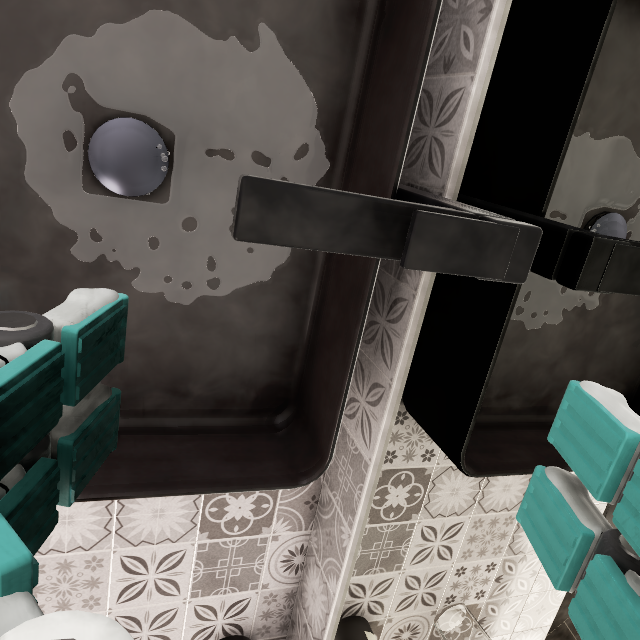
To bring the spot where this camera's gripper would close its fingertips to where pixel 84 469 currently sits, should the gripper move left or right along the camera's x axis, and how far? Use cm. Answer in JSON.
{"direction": "left", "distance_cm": 6.3}

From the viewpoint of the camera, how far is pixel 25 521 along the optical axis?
0.10 metres

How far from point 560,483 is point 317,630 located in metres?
0.65

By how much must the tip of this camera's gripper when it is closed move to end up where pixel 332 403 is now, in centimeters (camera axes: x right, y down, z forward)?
(0.7, 5.3, 34.6)

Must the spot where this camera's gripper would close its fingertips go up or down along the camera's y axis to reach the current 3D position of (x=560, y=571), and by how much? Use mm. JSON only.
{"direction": "down", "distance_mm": 37}

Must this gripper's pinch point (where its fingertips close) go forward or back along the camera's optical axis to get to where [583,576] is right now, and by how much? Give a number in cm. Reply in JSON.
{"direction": "back", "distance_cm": 1.8}

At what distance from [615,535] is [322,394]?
399 millimetres

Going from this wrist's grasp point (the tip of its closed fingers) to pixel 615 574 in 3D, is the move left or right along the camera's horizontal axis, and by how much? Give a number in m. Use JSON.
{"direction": "right", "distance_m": 0.060}

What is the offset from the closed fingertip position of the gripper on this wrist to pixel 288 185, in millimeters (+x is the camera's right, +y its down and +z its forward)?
(-23, -104, 152)

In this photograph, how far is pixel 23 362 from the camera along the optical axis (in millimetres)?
93

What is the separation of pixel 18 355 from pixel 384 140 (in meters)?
0.38

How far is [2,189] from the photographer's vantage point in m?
0.42

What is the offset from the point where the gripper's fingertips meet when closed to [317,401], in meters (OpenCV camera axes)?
(-0.007, 0.057, 0.381)

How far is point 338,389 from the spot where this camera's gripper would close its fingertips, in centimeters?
33.7

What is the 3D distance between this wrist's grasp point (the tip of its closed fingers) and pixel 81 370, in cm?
6.8

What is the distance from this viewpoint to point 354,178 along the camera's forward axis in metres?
0.48

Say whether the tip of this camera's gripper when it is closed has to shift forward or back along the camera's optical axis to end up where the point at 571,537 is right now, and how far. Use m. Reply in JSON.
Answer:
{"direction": "back", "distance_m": 0.019}

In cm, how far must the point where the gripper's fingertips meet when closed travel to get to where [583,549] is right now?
7.0

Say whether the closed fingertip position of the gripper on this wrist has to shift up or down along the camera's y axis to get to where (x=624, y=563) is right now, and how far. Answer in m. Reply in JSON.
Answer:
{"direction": "down", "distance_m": 0.029}

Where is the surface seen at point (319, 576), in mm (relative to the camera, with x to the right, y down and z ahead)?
(-1, 339, 684)
